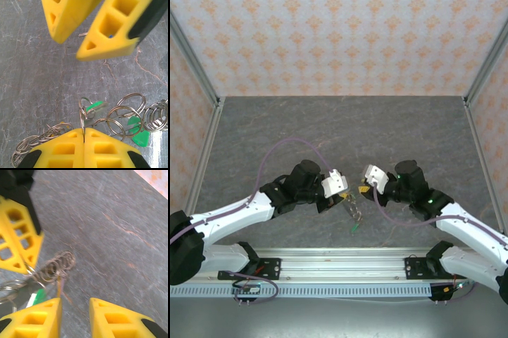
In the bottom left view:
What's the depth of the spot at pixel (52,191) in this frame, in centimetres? approximately 43.1 centimetres
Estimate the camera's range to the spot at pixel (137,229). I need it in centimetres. approximately 41.2 centimetres
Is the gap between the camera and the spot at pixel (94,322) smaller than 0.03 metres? no
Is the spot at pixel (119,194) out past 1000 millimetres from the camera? no
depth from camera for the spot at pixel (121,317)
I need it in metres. approximately 0.072 metres
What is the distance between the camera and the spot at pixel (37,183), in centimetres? approximately 44.0 centimetres
